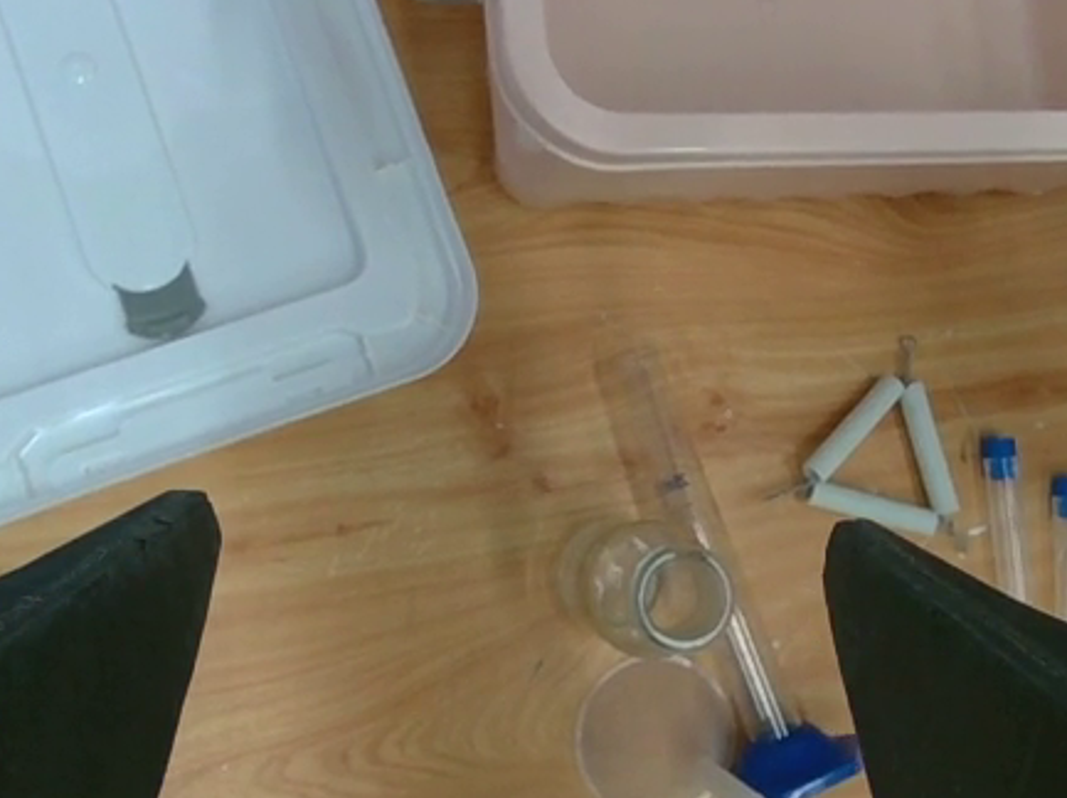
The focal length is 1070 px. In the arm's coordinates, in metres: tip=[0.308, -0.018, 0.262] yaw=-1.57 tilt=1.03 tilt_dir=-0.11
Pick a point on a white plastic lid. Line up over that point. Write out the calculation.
White plastic lid: pixel (119, 242)
Going straight down, the gripper lands at: (396, 534)
Gap right in the picture ≈ -0.104 m
Gap up in the picture ≈ 0.102 m
Picture right, in the arm's axes = (cos(yaw), sin(yaw)) = (cos(-1.57), sin(-1.57)) = (0.001, -1.000)
Picture up, in the arm's axes = (-sin(yaw), cos(yaw)) = (1.000, 0.001)
Move = gap right * picture right + gap up * picture up = -0.104 * (0.001, -1.000) + 0.102 * (1.000, 0.001) = (0.102, 0.104) m
Goal = tip + move = (0.308, -0.018) + (0.102, 0.104) = (0.410, 0.086) m
Length of the move = sqrt(0.102^2 + 0.104^2) = 0.146 m
Already lined up (within 0.02 m)? 0.146 >= 0.02, so no
